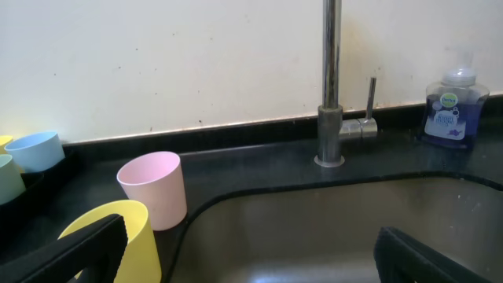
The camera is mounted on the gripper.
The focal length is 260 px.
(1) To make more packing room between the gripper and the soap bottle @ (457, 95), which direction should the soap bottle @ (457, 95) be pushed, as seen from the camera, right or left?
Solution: right
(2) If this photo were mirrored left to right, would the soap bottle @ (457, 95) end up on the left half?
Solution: yes
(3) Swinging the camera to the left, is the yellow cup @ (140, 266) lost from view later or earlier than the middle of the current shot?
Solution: later
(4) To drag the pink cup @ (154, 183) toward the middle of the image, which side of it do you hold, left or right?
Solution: right
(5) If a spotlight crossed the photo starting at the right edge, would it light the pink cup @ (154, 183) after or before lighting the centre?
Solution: after
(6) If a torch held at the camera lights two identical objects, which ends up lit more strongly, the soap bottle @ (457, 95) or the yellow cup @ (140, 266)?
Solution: the yellow cup
